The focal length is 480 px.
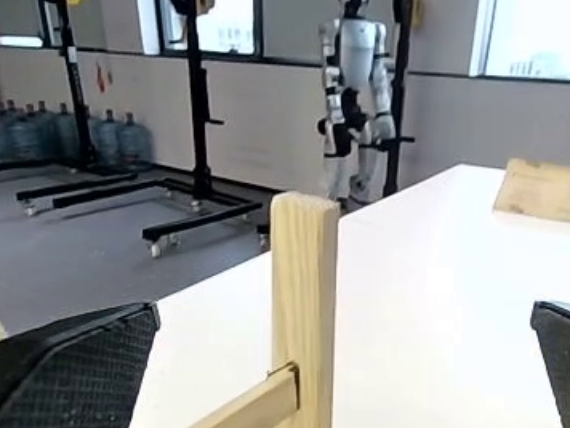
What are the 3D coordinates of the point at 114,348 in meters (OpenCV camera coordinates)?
(-0.029, 0.023, 0.086)

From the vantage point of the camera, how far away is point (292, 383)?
22.6cm

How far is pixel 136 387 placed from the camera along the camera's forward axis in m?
0.093

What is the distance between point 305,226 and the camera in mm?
205

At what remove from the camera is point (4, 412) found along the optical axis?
5.9cm

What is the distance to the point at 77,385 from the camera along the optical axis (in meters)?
0.074

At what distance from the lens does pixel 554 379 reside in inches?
3.19

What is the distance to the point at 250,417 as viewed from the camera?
21.2 centimetres

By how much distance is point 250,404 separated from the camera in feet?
0.695

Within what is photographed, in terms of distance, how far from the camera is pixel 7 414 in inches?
2.36

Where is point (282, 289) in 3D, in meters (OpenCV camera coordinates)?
(-0.001, 0.035, 0.222)
